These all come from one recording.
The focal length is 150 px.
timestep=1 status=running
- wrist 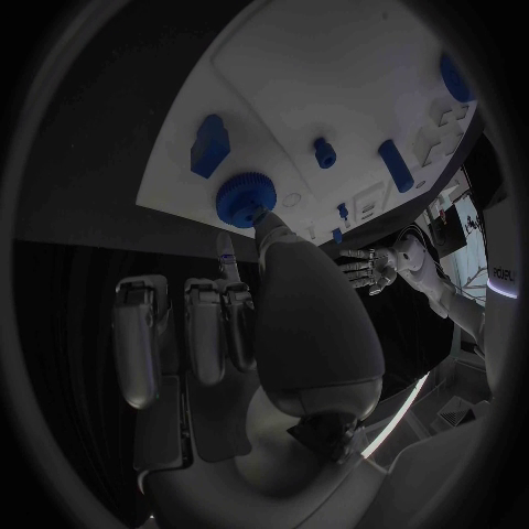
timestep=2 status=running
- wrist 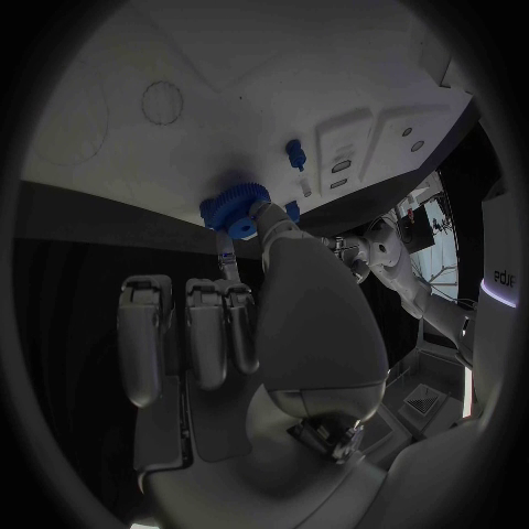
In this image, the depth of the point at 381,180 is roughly 19.6cm.
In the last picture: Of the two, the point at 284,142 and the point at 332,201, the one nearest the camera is the point at 284,142.
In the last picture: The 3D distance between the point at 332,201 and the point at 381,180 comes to 10.2cm.
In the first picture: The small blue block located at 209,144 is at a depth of 6.0cm.
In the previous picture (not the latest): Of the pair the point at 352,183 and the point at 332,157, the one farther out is the point at 352,183.
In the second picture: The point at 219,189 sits 14.0cm from the camera.
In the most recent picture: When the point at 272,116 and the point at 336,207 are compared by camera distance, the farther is the point at 336,207.
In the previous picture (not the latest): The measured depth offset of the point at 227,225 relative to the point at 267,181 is 6.5cm.
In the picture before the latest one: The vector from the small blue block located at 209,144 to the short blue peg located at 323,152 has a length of 7.1cm.
